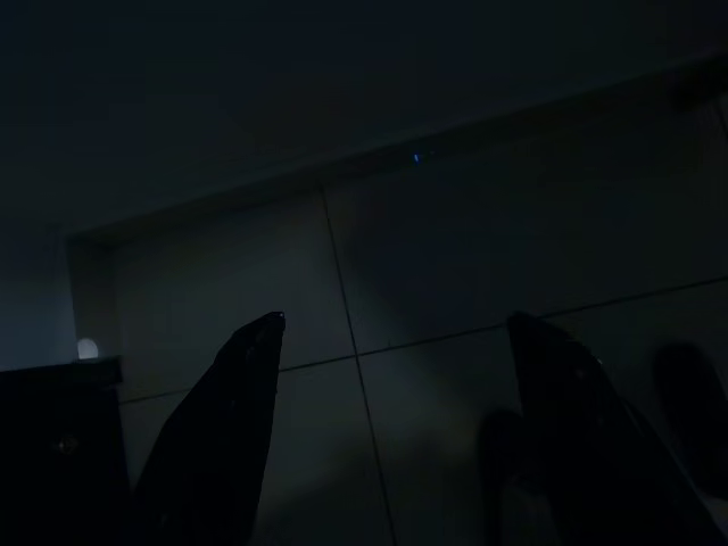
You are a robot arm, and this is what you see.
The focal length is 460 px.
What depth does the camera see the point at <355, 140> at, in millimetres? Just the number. 559
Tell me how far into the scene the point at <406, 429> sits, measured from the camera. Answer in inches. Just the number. 25.2
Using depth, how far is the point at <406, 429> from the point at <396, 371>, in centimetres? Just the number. 8.2
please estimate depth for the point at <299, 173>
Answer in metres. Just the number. 0.623
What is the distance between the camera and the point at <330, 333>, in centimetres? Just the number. 67.0
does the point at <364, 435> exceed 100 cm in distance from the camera no
